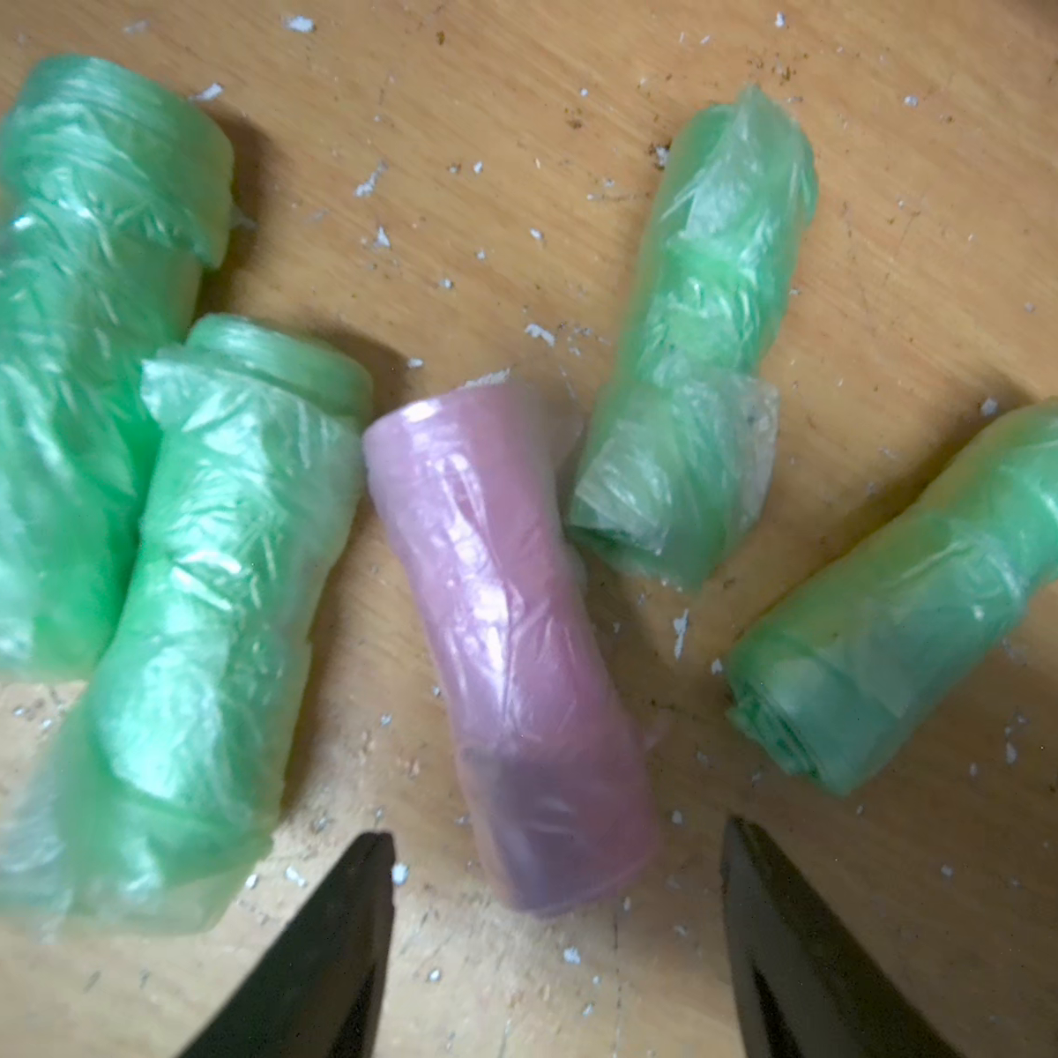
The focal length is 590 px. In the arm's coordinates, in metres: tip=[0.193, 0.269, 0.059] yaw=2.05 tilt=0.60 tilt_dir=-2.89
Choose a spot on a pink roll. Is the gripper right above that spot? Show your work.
Pink roll: at (554, 780)
Where the gripper would land: (531, 815)
Offset right in the image ≈ 0.004 m
Offset up in the image ≈ 0.006 m
Image right, in the arm's axes = (cos(yaw), sin(yaw)) = (cos(2.05), sin(2.05)) = (-0.461, 0.887)
Image up, in the arm's axes = (-sin(yaw), cos(yaw)) = (-0.887, -0.461)
Move = offset right × image right + offset up × image up = 0.004 × (-0.461, 0.887) + 0.006 × (-0.887, -0.461) = (-0.007, 0.001) m
Goal = tip + move = (0.193, 0.269) + (-0.007, 0.001) = (0.186, 0.270) m
Distance to move = √((-0.007)² + 0.001²) = 0.007 m
Lined up (within 0.02 m)? 0.007 < 0.02, so yes
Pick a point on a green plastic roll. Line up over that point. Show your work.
Green plastic roll: at (847, 663)
Where the gripper would land: (531, 815)
Offset right in the image ≈ 0.071 m
Offset up in the image ≈ 0.026 m
Image right, in the arm's axes = (cos(yaw), sin(yaw)) = (cos(2.05), sin(2.05)) = (-0.461, 0.887)
Image up, in the arm's axes = (-sin(yaw), cos(yaw)) = (-0.887, -0.461)
Move = offset right × image right + offset up × image up = 0.071 × (-0.461, 0.887) + 0.026 × (-0.887, -0.461) = (-0.056, 0.051) m
Goal = tip + move = (0.193, 0.269) + (-0.056, 0.051) = (0.137, 0.320) m
Distance to move = √((-0.056)² + 0.051²) = 0.076 m
Lined up already (within 0.02 m)? 0.076 ≥ 0.02, so no
